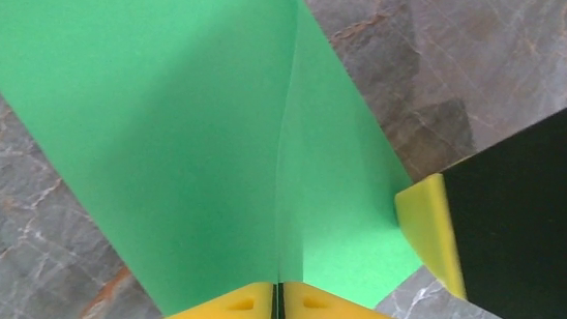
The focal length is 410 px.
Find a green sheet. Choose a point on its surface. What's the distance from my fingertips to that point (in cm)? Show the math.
Where the fingertips would meet: at (277, 301), depth ~ 9.4 cm
Green sheet: at (145, 32), depth ~ 12.5 cm
Ahead = object depth - fingertip depth = 12.5 - 9.4 = 3.1 cm
Right of the fingertips ~ -4.0 cm
Down from the fingertips ~ -7.1 cm
Straight-line distance = sqrt(ahead**2 + right**2 + down**2) = sqrt(3.1**2 + (-4.0)**2 + (-7.1)**2) = 8.7 cm
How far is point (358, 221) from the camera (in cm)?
14.2
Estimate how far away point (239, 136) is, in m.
0.132
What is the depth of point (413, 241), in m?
0.134
